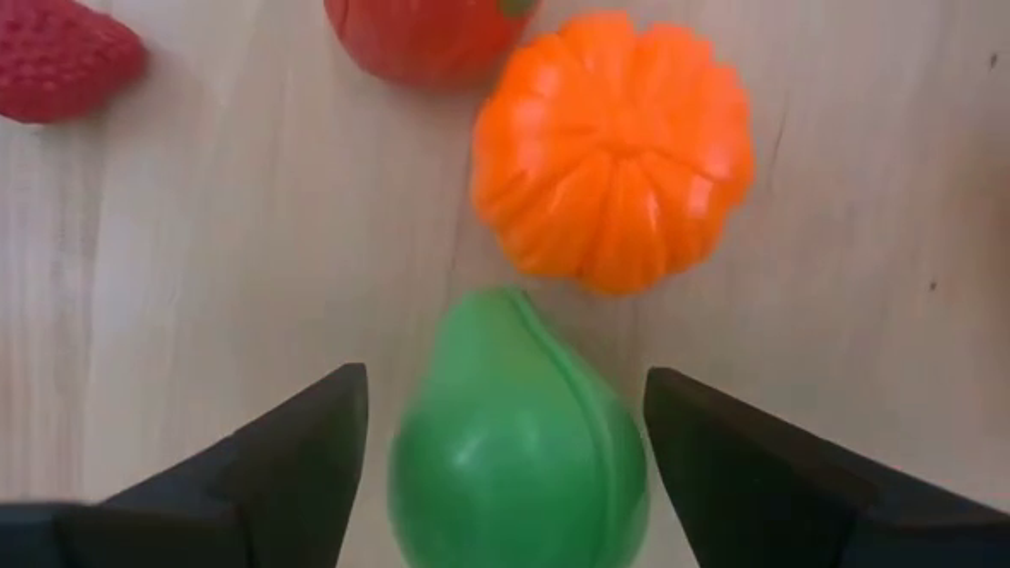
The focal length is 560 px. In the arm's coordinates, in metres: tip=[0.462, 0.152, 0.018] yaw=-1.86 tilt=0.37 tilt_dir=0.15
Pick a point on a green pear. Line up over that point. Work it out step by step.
Green pear: pixel (514, 452)
Where the gripper would land: (515, 401)
Error right in the picture ≈ 0.001 m
Error up in the picture ≈ -0.005 m
Picture right, in the arm's axes = (cos(yaw), sin(yaw)) = (cos(-1.86), sin(-1.86)) = (-0.285, -0.958)
Picture up, in the arm's axes = (-sin(yaw), cos(yaw)) = (0.958, -0.285)
Move = error right × picture right + error up × picture up = 0.001 × (-0.285, -0.958) + (-0.005) × (0.958, -0.285) = (-0.005, 0.000) m
Target = tip + move = (0.462, 0.152) + (-0.005, 0.000) = (0.457, 0.152) m
Length of the move = √((-0.005)² + 0.000²) = 0.005 m
Lined up before moving (within 0.02 m)? 0.005 < 0.02, so yes
